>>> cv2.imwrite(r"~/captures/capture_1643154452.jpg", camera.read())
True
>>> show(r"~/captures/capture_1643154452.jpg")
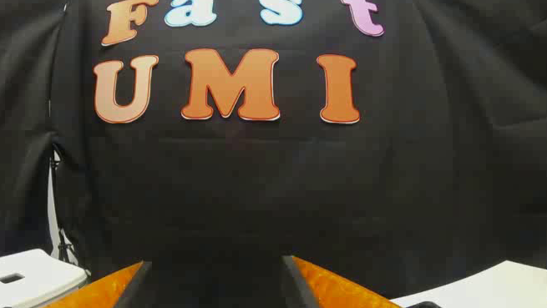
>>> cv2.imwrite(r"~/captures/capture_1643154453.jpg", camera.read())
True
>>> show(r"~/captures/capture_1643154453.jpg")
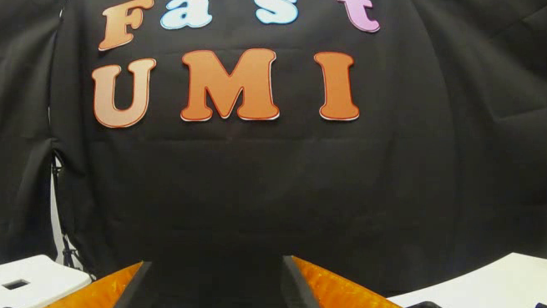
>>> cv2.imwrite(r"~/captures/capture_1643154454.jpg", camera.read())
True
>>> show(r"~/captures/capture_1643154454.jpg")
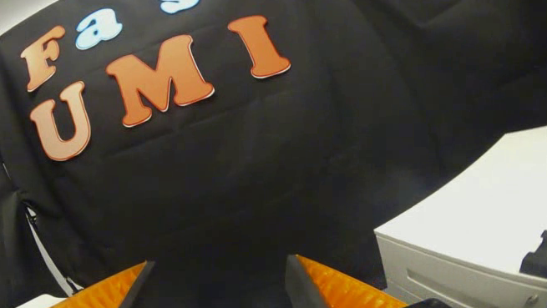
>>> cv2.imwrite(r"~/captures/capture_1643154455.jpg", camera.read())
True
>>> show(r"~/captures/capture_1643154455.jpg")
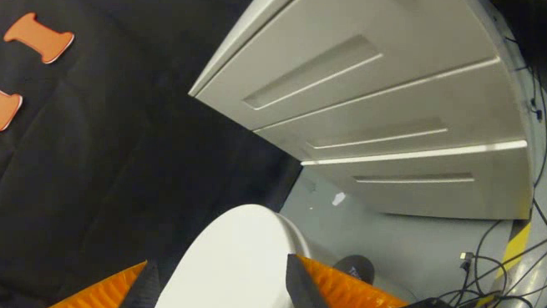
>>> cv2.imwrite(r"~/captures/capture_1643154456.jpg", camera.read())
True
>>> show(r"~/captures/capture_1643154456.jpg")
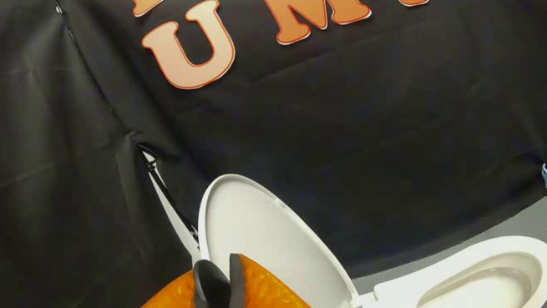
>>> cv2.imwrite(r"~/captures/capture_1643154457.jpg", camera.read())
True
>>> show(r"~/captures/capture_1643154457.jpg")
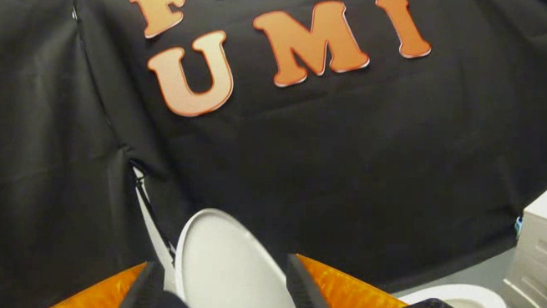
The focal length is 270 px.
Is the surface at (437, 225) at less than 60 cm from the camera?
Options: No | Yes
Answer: No
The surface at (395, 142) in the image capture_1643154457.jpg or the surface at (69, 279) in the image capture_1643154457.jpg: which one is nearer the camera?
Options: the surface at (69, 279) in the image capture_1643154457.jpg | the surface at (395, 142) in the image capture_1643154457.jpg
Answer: the surface at (69, 279) in the image capture_1643154457.jpg
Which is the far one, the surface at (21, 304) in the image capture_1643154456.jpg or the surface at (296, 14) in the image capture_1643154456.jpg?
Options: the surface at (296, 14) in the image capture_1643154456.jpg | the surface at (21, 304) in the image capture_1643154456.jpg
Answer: the surface at (296, 14) in the image capture_1643154456.jpg
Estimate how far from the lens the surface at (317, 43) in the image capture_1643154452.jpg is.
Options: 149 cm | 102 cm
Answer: 102 cm
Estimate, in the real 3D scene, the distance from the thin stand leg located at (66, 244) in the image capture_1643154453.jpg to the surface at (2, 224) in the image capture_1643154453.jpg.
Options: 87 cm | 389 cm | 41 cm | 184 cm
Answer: 41 cm
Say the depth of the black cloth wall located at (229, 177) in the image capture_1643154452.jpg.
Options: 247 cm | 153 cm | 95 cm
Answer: 95 cm
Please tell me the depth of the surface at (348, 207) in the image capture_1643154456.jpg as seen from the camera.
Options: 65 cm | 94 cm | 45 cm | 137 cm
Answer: 94 cm
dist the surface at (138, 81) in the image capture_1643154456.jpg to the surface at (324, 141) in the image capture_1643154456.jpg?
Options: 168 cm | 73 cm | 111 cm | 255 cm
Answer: 73 cm
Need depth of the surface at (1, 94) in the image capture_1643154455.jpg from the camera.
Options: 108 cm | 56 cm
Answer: 56 cm
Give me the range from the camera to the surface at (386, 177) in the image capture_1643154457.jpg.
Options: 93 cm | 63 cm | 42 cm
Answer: 93 cm
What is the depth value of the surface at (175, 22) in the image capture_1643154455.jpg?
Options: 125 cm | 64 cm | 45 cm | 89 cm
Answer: 89 cm
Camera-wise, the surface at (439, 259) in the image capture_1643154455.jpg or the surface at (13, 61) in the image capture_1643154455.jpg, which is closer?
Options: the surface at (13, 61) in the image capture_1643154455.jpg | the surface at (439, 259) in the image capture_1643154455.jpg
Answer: the surface at (439, 259) in the image capture_1643154455.jpg
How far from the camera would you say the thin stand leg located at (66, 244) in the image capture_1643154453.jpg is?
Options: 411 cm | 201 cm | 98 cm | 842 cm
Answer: 98 cm
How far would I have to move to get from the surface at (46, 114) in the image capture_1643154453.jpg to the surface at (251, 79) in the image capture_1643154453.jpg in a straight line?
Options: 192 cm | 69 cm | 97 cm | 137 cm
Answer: 97 cm
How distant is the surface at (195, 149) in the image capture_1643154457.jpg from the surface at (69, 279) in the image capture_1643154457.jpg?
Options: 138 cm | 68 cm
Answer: 68 cm
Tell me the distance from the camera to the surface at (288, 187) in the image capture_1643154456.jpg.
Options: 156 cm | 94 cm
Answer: 94 cm
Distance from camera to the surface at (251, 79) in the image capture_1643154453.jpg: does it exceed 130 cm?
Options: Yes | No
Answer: No
